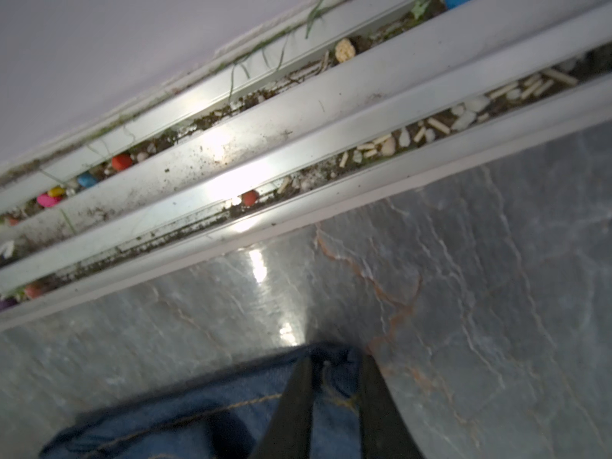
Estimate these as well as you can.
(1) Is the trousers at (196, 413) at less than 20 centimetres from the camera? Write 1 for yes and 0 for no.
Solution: 1
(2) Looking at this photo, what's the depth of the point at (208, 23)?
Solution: Its depth is about 11.4 centimetres.
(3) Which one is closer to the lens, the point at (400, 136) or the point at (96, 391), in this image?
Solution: The point at (400, 136) is in front.
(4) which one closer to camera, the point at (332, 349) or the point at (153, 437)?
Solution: Should be the point at (332, 349).
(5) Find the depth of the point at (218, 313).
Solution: Somewhere near 10.4 centimetres.
